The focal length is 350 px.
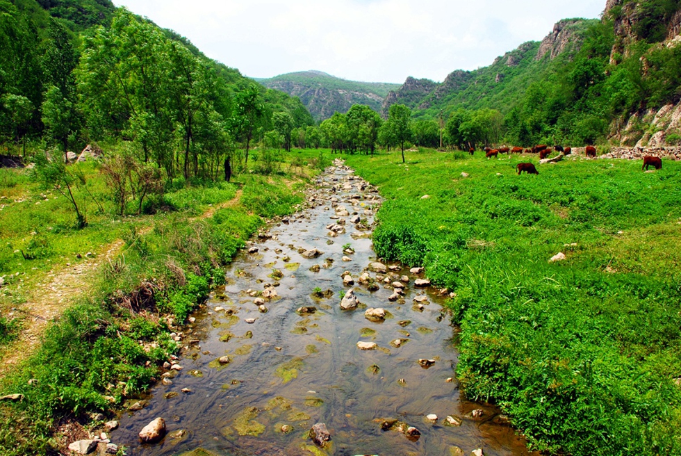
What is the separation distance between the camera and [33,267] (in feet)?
40.1

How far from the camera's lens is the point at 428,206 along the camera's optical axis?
23219mm

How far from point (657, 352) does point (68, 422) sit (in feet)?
41.4

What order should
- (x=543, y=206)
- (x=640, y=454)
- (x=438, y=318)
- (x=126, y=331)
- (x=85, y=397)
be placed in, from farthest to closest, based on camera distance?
(x=543, y=206), (x=438, y=318), (x=126, y=331), (x=85, y=397), (x=640, y=454)

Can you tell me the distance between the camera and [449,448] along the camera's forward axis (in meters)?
7.07

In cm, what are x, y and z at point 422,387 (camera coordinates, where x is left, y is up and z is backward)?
(-207, -404, -883)

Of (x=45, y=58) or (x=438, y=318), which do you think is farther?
(x=45, y=58)

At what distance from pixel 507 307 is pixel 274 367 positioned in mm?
6839

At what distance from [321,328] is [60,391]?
22.5ft

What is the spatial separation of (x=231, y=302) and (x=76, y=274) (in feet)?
17.5

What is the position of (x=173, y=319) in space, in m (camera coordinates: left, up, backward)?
(5.54, -3.03, -11.55)

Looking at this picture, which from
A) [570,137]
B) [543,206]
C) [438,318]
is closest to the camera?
[438,318]

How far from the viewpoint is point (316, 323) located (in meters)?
12.1

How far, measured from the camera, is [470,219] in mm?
18953

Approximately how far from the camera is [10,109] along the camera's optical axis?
3306 centimetres

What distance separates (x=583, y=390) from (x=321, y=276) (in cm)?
1075

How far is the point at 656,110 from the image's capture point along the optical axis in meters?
61.7

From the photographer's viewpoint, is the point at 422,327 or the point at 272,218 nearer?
the point at 422,327

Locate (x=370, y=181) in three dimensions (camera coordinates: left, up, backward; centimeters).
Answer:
(-378, 600, -4459)

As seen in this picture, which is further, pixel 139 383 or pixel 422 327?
pixel 422 327

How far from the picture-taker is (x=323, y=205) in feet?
106

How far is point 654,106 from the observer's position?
203ft

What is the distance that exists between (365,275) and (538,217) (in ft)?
31.1
